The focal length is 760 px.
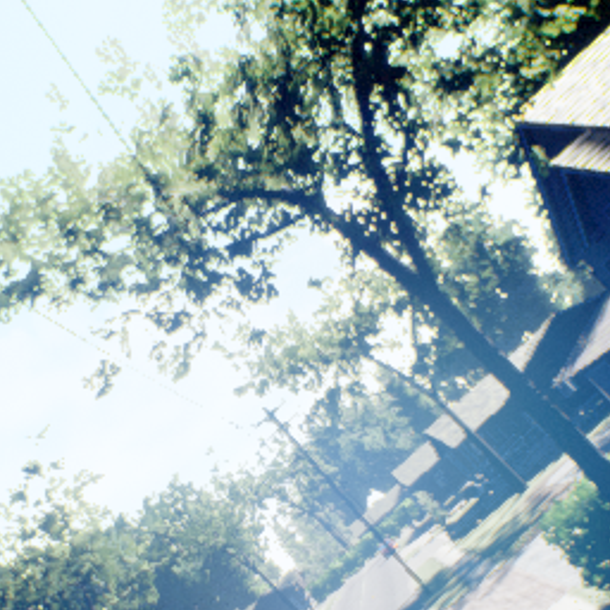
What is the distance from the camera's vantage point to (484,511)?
49386mm

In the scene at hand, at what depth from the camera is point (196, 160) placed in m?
18.4

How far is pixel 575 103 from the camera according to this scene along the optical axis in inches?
999

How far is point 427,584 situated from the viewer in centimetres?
3770

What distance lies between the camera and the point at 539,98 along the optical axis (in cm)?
2718

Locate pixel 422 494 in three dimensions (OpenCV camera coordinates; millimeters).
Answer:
(9820, 16207, 62630)

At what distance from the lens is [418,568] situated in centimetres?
4792

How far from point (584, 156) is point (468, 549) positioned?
23.2 meters

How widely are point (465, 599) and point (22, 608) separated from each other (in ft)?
87.8

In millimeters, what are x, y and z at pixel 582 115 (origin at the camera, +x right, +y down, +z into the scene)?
(8017, -5143, 24510)

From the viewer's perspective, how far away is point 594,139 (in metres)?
23.7

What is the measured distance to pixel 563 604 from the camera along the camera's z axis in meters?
17.6

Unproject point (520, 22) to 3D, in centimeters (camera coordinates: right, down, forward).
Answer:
(1471, -1857, 5938)

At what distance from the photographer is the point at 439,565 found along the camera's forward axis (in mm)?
40924
